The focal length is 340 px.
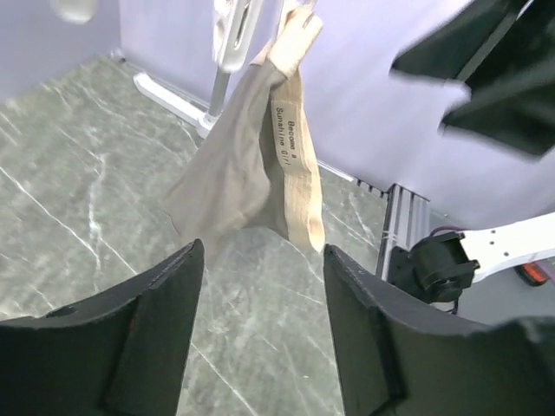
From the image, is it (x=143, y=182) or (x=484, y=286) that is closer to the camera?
(x=143, y=182)

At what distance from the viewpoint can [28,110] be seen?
22.57 inches

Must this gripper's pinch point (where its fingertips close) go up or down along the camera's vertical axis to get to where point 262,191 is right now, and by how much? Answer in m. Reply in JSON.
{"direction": "up", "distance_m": 0.030}

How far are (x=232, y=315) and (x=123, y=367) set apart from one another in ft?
1.35

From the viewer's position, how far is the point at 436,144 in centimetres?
69.2

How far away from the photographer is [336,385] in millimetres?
457

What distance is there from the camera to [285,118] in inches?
8.92

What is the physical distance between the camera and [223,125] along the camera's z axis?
230 millimetres

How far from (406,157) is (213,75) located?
46.0 cm

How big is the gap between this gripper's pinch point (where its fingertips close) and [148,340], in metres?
0.07

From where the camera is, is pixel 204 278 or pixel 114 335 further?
pixel 204 278

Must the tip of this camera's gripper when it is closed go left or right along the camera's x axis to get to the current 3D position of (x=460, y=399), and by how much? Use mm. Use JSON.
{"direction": "right", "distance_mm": 32}

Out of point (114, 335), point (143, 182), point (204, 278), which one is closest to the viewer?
point (114, 335)

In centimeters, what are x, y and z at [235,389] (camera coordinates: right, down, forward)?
(-5.0, 22.0, 41.4)

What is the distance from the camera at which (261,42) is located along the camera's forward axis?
668 mm

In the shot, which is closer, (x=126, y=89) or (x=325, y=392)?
(x=325, y=392)

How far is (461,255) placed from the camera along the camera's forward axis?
0.47m

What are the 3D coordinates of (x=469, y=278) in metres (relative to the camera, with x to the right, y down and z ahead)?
(0.263, 0.093, 0.458)

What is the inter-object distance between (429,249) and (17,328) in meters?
0.52

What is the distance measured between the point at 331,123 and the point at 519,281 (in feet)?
1.73

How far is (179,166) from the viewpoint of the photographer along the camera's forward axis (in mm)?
607

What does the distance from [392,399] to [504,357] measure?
0.04m

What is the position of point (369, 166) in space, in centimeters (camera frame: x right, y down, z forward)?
(21.4, -9.9, 77.7)

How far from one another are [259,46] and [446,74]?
0.53m

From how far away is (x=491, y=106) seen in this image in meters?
0.17

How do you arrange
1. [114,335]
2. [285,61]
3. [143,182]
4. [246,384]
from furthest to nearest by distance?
[143,182] → [246,384] → [285,61] → [114,335]

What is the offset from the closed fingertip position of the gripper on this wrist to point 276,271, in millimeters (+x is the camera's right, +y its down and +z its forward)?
(6, 79, 388)
